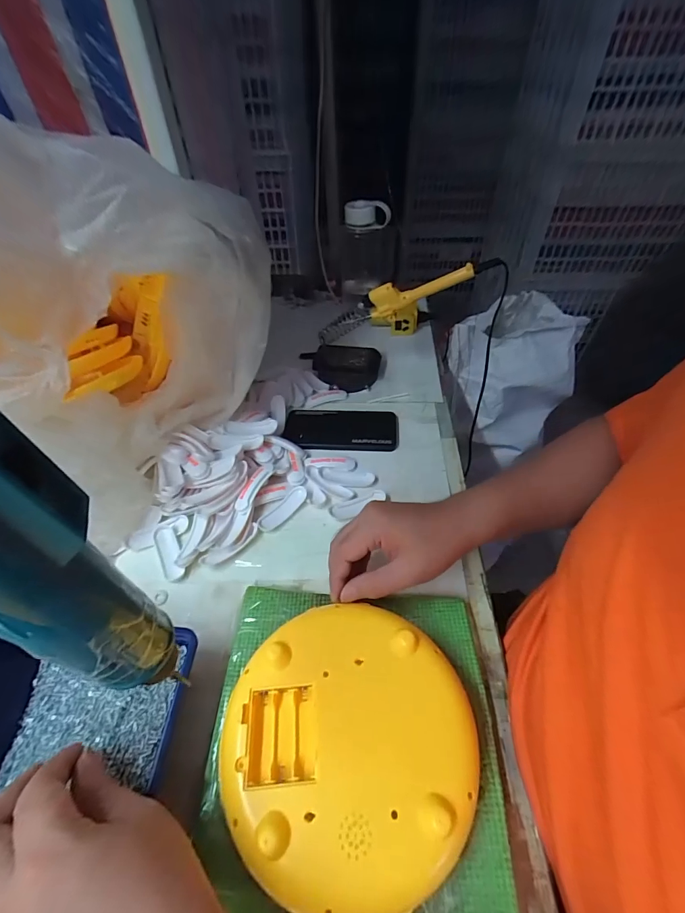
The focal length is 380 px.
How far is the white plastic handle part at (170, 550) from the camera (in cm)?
42.1
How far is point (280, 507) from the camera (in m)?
0.453
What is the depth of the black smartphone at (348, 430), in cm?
54.8
